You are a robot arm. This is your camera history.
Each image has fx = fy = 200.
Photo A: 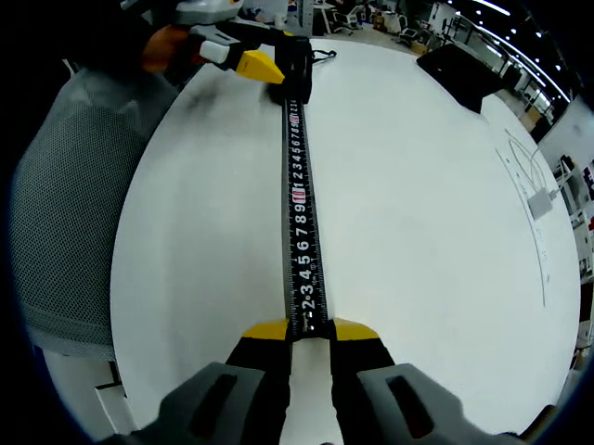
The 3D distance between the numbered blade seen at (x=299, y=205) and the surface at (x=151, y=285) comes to 14.8 centimetres.
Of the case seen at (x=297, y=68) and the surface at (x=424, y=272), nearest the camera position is the surface at (x=424, y=272).
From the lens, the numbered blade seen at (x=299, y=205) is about 14.6 centimetres away.
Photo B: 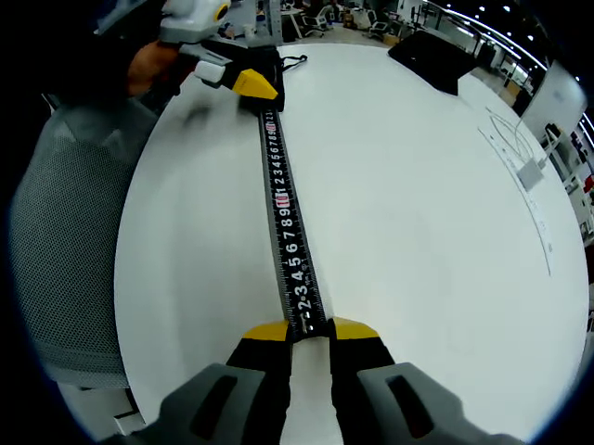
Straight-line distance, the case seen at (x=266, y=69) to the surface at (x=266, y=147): 10.0 centimetres.
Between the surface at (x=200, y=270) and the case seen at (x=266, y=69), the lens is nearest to the surface at (x=200, y=270).
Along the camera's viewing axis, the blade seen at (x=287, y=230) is 14.0 centimetres out.
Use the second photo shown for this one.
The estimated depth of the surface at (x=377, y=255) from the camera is 14.2 centimetres.
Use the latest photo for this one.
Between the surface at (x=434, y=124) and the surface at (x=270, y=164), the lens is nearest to the surface at (x=270, y=164).
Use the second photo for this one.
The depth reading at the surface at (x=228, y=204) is 16.4 centimetres.
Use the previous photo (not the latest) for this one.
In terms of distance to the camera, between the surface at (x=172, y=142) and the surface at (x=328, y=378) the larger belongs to the surface at (x=172, y=142).
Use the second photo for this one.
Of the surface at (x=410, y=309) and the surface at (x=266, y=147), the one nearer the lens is the surface at (x=410, y=309).
